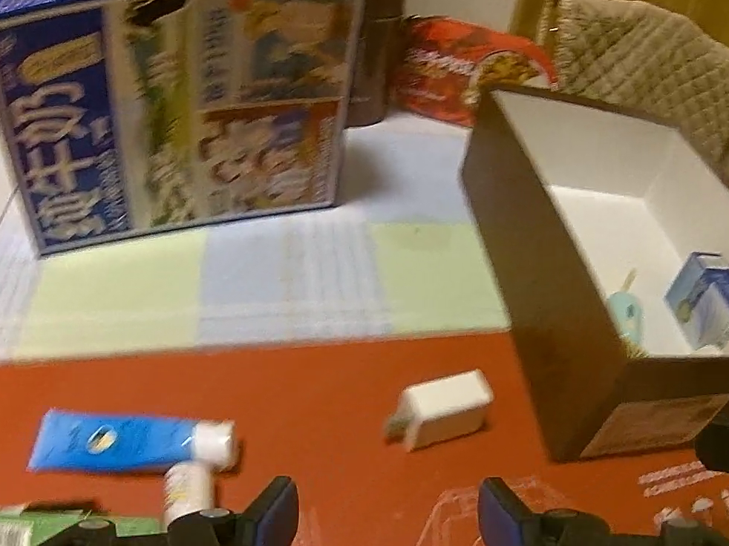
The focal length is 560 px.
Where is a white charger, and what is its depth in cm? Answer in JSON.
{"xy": [442, 408], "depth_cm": 33.4}
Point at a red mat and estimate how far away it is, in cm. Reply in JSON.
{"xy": [329, 394], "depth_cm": 37.7}
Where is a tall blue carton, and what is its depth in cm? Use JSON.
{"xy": [175, 104], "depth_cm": 35.7}
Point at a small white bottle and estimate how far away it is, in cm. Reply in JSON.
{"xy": [187, 490], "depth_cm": 28.8}
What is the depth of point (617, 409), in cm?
31.3
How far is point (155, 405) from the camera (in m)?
0.347
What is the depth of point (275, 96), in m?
0.386
